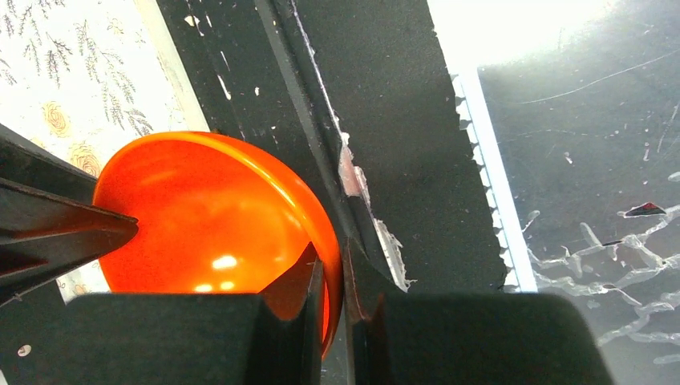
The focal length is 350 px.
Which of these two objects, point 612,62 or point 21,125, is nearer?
point 612,62

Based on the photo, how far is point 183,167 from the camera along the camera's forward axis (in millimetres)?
144

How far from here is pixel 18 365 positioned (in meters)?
0.26

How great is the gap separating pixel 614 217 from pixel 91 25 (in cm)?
30.8

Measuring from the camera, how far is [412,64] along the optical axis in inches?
6.14

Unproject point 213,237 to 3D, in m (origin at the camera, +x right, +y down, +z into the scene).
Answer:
(-0.063, 0.020, 0.169)

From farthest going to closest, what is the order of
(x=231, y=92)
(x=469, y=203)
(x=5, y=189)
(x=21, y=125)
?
(x=21, y=125) → (x=231, y=92) → (x=469, y=203) → (x=5, y=189)

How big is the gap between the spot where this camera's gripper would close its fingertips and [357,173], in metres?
0.05

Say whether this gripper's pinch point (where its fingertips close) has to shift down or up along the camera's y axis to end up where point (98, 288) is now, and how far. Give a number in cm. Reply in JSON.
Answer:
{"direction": "down", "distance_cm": 6.2}

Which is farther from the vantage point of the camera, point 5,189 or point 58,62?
point 58,62

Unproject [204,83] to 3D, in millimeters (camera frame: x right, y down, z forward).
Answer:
(-80, -66, 200)

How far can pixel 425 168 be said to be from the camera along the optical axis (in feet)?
0.55

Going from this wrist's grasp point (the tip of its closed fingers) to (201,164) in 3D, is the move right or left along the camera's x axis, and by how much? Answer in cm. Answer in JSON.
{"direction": "left", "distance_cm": 5.5}

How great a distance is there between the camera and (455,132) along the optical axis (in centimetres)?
15.9

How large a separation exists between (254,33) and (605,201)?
0.18 m

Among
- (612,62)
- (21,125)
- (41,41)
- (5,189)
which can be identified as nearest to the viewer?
(5,189)

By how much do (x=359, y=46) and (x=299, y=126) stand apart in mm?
52

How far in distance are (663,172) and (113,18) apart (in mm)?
295

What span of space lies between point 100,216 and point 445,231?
0.15m

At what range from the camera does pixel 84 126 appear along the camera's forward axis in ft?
0.80

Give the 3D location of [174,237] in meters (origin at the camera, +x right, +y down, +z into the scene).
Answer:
(-0.081, 0.020, 0.167)

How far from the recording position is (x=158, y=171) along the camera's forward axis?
143 millimetres

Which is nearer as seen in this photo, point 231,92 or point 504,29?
point 504,29

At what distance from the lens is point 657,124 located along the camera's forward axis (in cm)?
13.3

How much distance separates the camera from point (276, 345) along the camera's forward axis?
4.2 centimetres

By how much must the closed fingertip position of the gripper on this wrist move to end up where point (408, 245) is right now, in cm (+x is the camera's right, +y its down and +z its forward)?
(3.8, 0.7, 3.4)

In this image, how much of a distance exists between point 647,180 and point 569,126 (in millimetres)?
38
